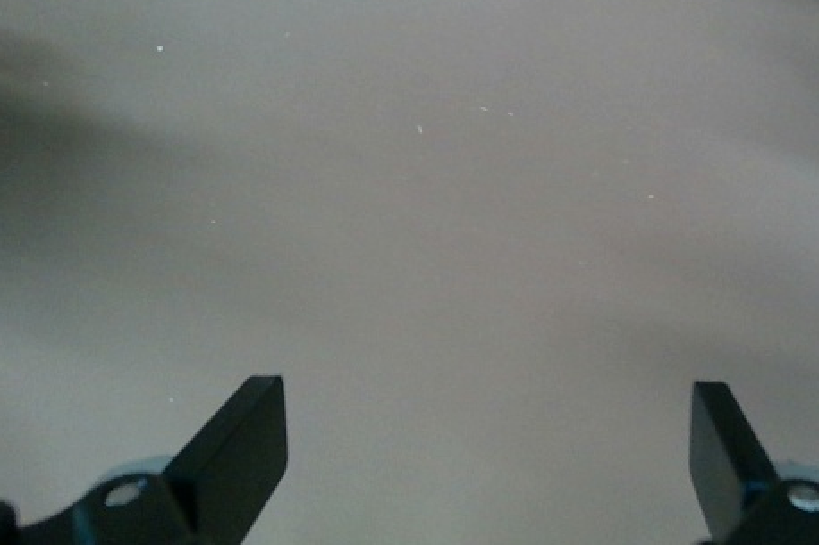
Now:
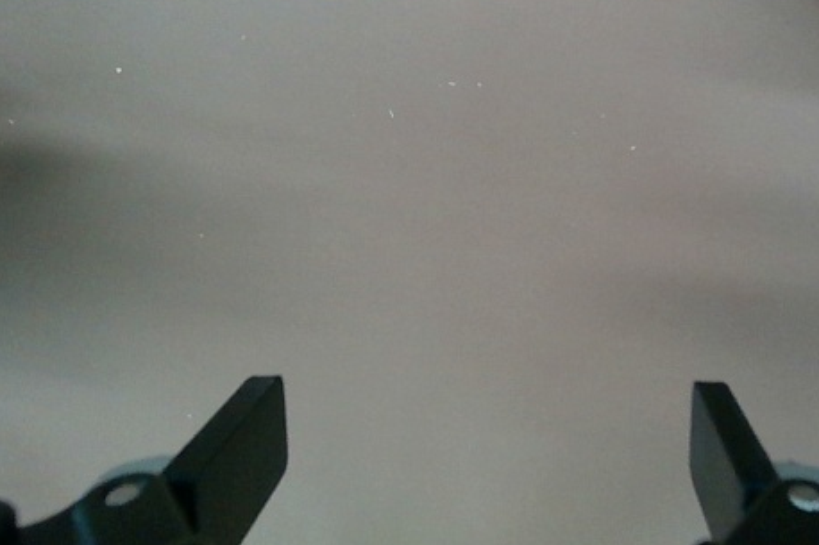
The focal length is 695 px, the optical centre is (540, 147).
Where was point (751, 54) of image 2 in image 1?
[779, 122]
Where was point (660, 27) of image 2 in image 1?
[694, 83]
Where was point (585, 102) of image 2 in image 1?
[611, 145]
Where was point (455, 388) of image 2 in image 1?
[440, 408]
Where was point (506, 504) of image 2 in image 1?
[474, 532]
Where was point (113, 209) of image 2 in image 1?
[130, 184]
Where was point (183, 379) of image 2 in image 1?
[171, 362]
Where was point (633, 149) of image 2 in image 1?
[651, 197]
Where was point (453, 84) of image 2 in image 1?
[485, 110]
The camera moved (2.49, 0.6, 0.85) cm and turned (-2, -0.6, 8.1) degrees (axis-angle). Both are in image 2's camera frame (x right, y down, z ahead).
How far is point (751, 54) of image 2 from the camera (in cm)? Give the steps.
In image 1: (779, 122)
Lens distortion: small
With the camera's turn undone = (779, 122) rotated by (2, 0.6, -8.1) degrees = (780, 63)
Disparity in x = 780 - 751 = 29 px
Pixels from centre = 780 - 540 = 240 px
Depth = (focal length × move right - pixels from centre × move ahead) / disparity = (695 × 2.49 - 240 × 0.85) / 29 = (1730.55 - 204) / 29 = 1526.55 / 29 = 52.6 cm
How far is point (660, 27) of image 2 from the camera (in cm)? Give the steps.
In image 1: (694, 83)
Lens distortion: small
With the camera's turn undone = (694, 83) rotated by (2, 0.6, -8.1) degrees = (690, 37)
Disparity in x = 690 - 660 = 30 px
Pixels from centre = 690 - 540 = 150 px
Depth = (focal length × move right - pixels from centre × move ahead) / disparity = (695 × 2.49 - 150 × 0.85) / 30 = (1730.55 - 127.5) / 30 = 1603.05 / 30 = 53.4 cm
